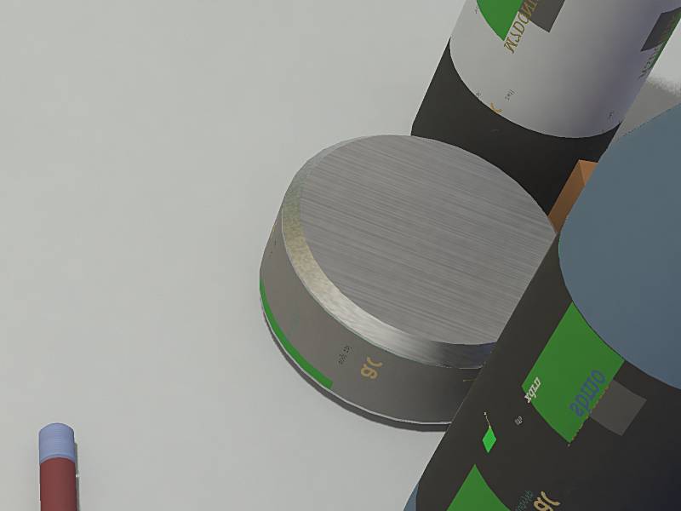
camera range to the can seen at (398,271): 43.6 centimetres.
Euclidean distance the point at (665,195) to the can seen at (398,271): 13.3 centimetres.
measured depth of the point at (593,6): 44.8 centimetres.
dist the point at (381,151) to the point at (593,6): 7.2 centimetres.
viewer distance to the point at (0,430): 41.0 centimetres.
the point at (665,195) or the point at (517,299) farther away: The point at (517,299).
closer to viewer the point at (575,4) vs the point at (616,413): The point at (616,413).
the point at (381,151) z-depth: 46.6 centimetres.
